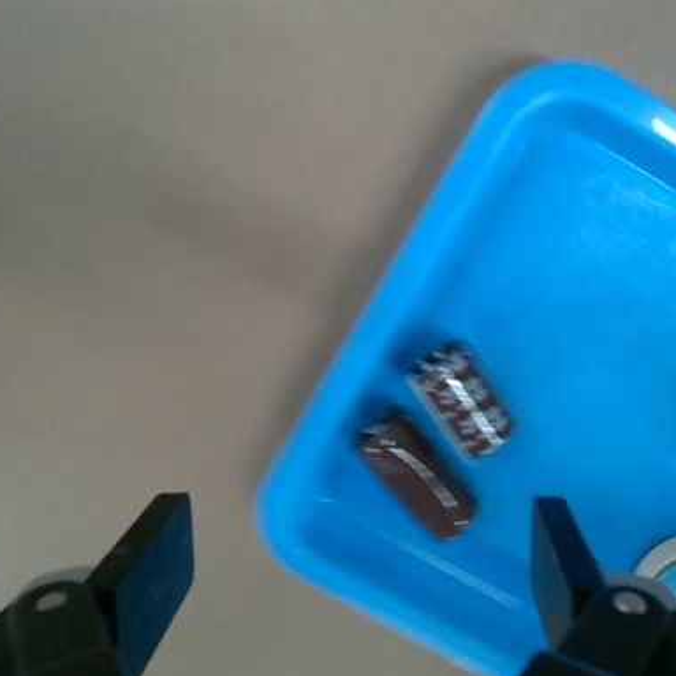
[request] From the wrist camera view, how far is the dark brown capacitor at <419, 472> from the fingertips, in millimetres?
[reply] 146 millimetres
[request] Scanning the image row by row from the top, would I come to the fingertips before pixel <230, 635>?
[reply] yes
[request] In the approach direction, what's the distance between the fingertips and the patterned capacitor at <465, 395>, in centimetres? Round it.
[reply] 13 centimetres
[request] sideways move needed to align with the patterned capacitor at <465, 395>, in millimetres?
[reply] right by 37 millimetres
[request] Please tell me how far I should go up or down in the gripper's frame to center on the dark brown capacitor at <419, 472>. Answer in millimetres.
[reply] down by 35 millimetres
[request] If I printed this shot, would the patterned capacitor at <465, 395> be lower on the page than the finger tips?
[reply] no
